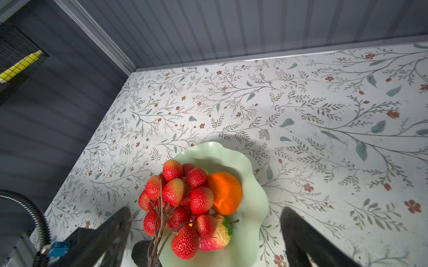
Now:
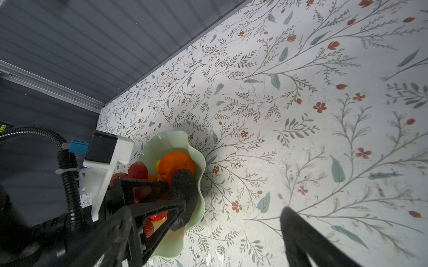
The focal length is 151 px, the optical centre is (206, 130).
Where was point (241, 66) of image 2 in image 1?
[321, 113]
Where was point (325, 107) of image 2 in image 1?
[419, 210]
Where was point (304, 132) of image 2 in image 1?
[386, 223]
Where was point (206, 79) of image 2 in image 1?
[273, 105]
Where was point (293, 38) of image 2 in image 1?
[394, 115]
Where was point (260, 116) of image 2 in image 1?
[334, 178]
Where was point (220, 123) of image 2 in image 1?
[280, 161]
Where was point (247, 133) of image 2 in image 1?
[312, 188]
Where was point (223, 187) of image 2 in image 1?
[267, 232]
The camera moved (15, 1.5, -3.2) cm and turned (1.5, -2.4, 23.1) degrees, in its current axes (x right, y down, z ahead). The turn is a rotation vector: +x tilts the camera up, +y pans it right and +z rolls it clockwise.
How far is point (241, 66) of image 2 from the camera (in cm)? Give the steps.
Same point in image 1: (321, 113)
Lens distortion: small
Without the rotation = (321, 113) rotated by (-1.5, 2.4, -23.1) degrees = (315, 70)
Shift in x = 315 − 241 = 74 px
Pixels from centre = 315 − 206 = 109 px
Depth = (focal length × move right − pixels from centre × move ahead) / shift = (151 × 15 − 109 × (-3.2)) / 74 = (2265 − (-348.8)) / 74 = 2613.8 / 74 = 35.3 cm
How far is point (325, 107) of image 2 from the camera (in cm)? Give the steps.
Same point in image 1: (419, 210)
Lens distortion: small, but non-square pixels can throw off triangulation
Estimated depth ≈ 23.3 cm
